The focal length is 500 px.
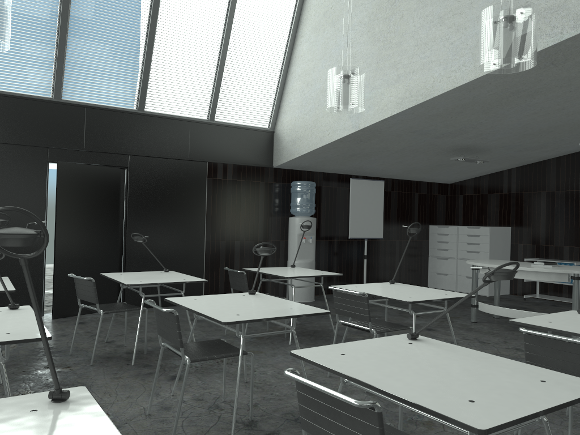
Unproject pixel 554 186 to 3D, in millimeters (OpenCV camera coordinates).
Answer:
(4245, -495, 8053)

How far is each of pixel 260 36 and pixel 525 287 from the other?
19.3ft

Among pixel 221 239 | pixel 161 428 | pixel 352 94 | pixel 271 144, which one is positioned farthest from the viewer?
pixel 271 144

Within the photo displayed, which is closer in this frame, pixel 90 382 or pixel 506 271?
pixel 506 271

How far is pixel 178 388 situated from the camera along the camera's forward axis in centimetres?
352

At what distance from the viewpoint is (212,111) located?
275 inches

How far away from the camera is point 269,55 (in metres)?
7.19

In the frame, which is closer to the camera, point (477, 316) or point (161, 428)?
point (161, 428)

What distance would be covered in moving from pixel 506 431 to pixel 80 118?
5.83 meters

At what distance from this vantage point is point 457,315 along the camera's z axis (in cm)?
658

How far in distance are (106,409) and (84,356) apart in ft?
4.22

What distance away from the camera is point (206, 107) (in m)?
6.95

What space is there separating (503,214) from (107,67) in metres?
6.77

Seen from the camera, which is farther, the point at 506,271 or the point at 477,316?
the point at 477,316

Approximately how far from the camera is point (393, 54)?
557cm

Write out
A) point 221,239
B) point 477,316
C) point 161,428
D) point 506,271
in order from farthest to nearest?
point 221,239 > point 477,316 > point 161,428 > point 506,271

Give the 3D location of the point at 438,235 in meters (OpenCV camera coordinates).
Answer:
(2.72, 0.33, 9.23)

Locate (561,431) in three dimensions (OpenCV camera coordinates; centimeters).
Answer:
(157, 125, 292)

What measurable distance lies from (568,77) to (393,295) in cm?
290

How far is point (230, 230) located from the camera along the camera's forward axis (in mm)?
7178

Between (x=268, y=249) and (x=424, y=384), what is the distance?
1594 mm

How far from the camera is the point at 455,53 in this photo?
487 centimetres

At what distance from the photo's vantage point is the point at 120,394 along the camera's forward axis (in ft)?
11.0
